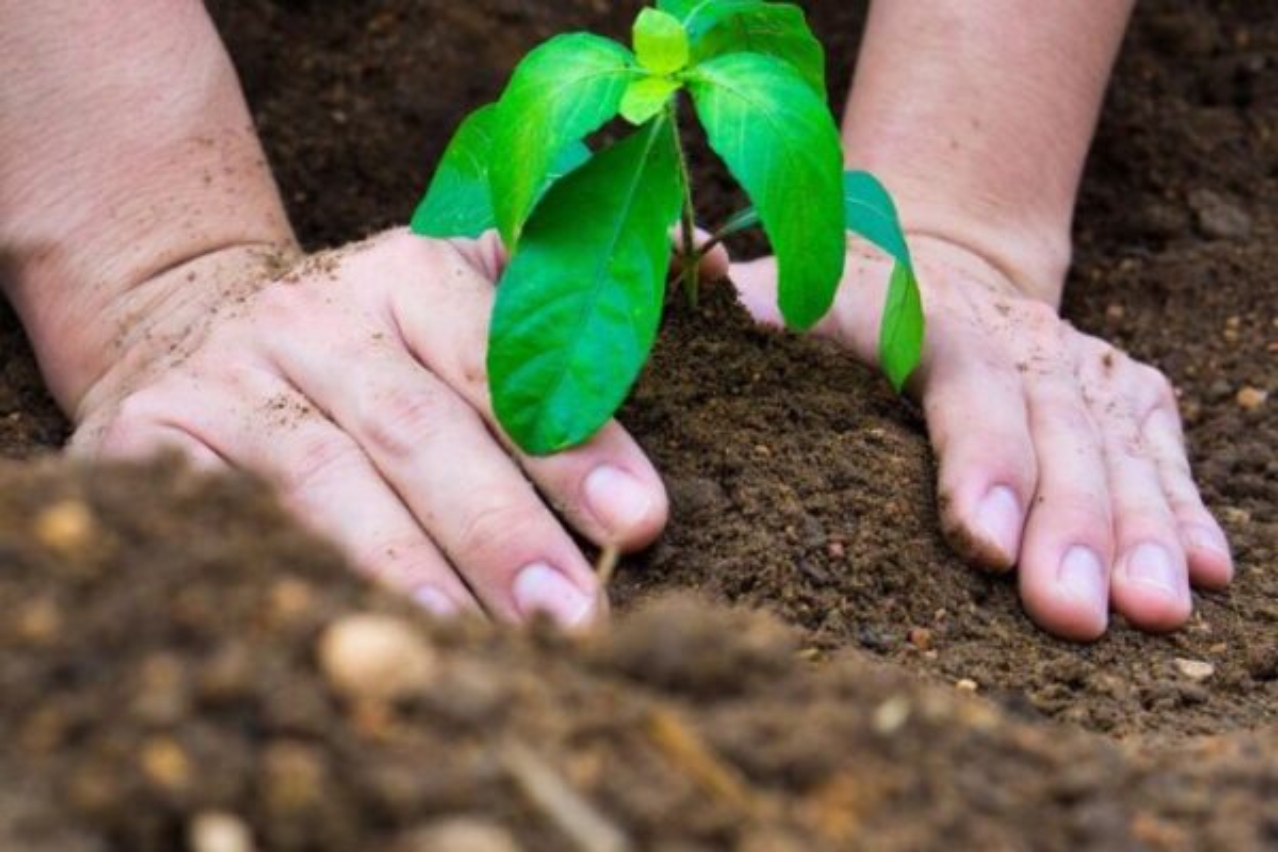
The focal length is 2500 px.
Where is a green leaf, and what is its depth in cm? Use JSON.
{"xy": [586, 292], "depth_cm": 65.5}
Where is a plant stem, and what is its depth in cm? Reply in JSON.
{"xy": [686, 218], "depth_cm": 70.3}
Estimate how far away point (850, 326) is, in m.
0.772
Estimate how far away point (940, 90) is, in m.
0.903
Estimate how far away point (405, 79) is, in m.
0.985
